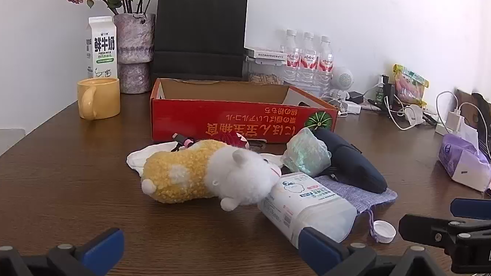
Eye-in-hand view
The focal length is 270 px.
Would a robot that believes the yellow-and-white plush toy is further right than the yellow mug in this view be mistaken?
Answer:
No.
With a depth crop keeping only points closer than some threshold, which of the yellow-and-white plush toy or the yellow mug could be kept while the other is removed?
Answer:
The yellow-and-white plush toy.
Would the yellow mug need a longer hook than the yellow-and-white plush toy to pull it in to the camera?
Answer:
Yes.
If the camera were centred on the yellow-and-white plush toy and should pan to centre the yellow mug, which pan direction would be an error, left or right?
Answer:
Right.
